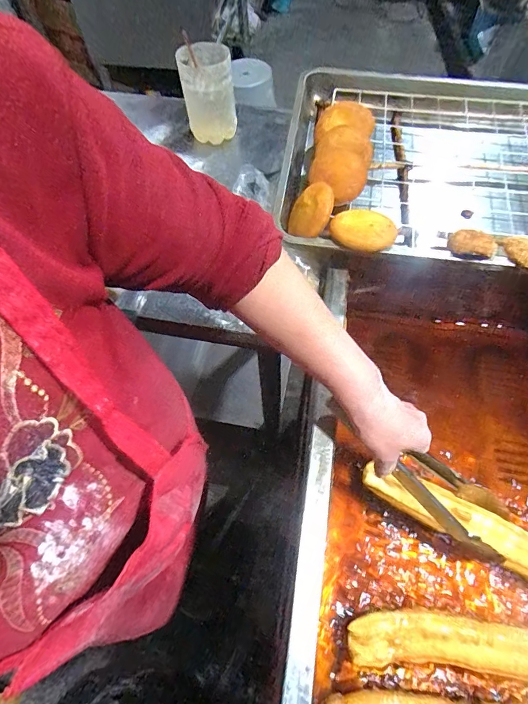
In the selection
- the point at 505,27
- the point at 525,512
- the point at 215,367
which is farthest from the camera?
the point at 505,27

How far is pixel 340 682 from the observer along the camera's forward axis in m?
0.445

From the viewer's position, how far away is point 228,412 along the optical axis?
116.2 cm

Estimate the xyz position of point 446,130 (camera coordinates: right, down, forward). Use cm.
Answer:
(30.2, -36.5, 65.6)

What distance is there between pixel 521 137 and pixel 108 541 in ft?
2.665

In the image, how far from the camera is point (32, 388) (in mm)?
195

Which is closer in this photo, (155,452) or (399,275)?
(155,452)

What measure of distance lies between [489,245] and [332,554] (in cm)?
43.9

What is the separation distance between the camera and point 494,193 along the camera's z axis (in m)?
0.612

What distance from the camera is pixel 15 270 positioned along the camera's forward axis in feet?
0.580

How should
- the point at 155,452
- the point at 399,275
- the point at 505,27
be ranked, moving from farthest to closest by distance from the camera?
the point at 505,27 → the point at 399,275 → the point at 155,452

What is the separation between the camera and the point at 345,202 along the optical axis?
57.8cm

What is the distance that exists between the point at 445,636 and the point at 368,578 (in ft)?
0.314

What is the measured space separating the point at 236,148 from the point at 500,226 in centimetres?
52.0

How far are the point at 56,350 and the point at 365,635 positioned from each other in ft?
1.496

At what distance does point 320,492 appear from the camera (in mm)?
414

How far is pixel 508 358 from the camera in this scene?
653 mm

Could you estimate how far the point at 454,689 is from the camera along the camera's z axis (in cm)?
43.6

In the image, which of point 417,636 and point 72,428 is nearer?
point 72,428

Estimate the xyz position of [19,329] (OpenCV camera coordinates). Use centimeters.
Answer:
(-11.4, -1.1, 18.6)

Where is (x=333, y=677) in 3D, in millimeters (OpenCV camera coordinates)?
(79, 368, 448)

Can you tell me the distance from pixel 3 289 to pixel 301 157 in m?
0.576

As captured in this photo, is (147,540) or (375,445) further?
(375,445)
